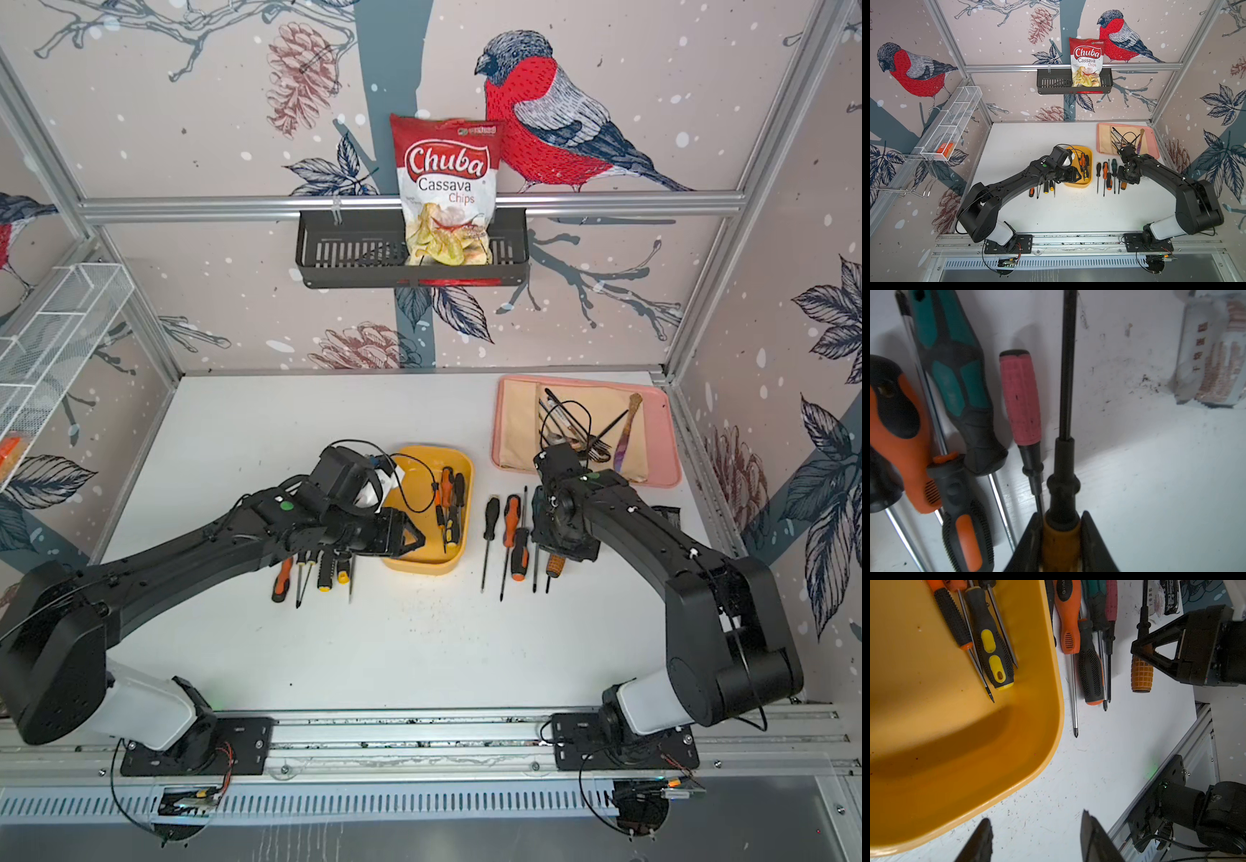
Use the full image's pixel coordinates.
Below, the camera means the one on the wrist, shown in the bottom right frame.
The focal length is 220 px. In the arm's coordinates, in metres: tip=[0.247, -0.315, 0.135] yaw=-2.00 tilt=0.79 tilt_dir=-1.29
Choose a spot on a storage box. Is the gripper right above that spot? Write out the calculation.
Storage box: pixel (1056, 715)
Spot straight below the gripper: (969, 777)
Error right in the image ≈ 0.060 m
Error up in the image ≈ 0.043 m
Image right, in the arm's axes = (cos(yaw), sin(yaw)) = (cos(-2.00), sin(-2.00)) = (-0.416, -0.909)
Image up, in the arm's axes = (-sin(yaw), cos(yaw)) = (0.909, -0.416)
Move = error right × image right + error up × image up = 0.060 × (-0.416, -0.909) + 0.043 × (0.909, -0.416) = (0.014, -0.072) m
Goal = tip + move = (0.247, -0.315) + (0.014, -0.072) = (0.261, -0.387) m
Length of the move = √(0.014² + (-0.072)²) = 0.073 m
Lined up (within 0.02 m)? 0.073 ≥ 0.02, so no
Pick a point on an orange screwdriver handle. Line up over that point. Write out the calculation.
Orange screwdriver handle: pixel (1066, 594)
Spot straight below the gripper: (969, 777)
Error right in the image ≈ 0.108 m
Error up in the image ≈ 0.164 m
Image right, in the arm's axes = (cos(yaw), sin(yaw)) = (cos(-2.00), sin(-2.00)) = (-0.416, -0.909)
Image up, in the arm's axes = (-sin(yaw), cos(yaw)) = (0.909, -0.416)
Move = error right × image right + error up × image up = 0.108 × (-0.416, -0.909) + 0.164 × (0.909, -0.416) = (0.104, -0.166) m
Goal = tip + move = (0.247, -0.315) + (0.104, -0.166) = (0.351, -0.481) m
Length of the move = √(0.104² + (-0.166)²) = 0.196 m
Already lined up (within 0.02 m)? 0.196 ≥ 0.02, so no
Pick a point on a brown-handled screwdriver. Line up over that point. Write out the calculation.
Brown-handled screwdriver: pixel (1141, 676)
Spot straight below the gripper: (969, 777)
Error right in the image ≈ 0.207 m
Error up in the image ≈ 0.085 m
Image right, in the arm's axes = (cos(yaw), sin(yaw)) = (cos(-2.00), sin(-2.00)) = (-0.416, -0.909)
Image up, in the arm's axes = (-sin(yaw), cos(yaw)) = (0.909, -0.416)
Move = error right × image right + error up × image up = 0.207 × (-0.416, -0.909) + 0.085 × (0.909, -0.416) = (-0.009, -0.224) m
Goal = tip + move = (0.247, -0.315) + (-0.009, -0.224) = (0.238, -0.539) m
Length of the move = √((-0.009)² + (-0.224)²) = 0.224 m
Already lined up (within 0.02 m)? 0.224 ≥ 0.02, so no
